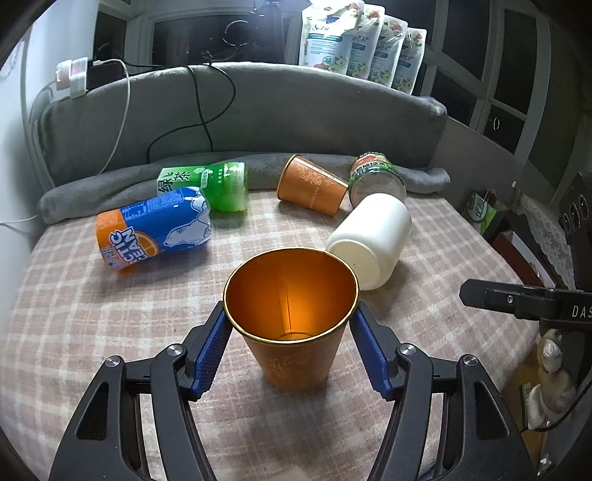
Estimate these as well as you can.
From the viewpoint of this photo, pixel <416, 104> is 0.339 meters away.
Looking at pixel <347, 336> and pixel <319, 163>, the camera sits closer to pixel <347, 336>.
Seen from the camera, pixel <374, 304> lies at a depth of 0.214 meters.
